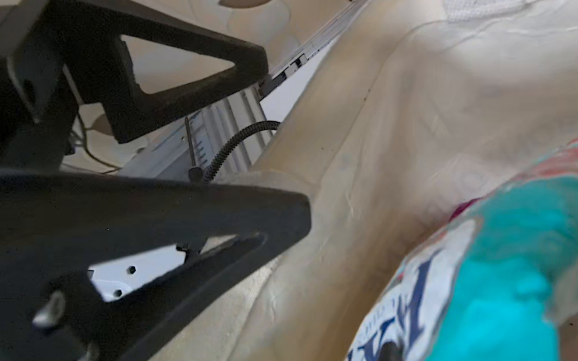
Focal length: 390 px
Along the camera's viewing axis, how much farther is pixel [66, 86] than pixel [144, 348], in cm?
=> around 6.0 cm
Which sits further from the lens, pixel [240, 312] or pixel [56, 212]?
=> pixel [240, 312]
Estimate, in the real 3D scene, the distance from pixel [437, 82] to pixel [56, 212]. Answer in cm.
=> around 17.4 cm
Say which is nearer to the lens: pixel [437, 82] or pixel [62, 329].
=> pixel [62, 329]
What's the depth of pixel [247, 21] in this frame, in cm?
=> around 57.5 cm
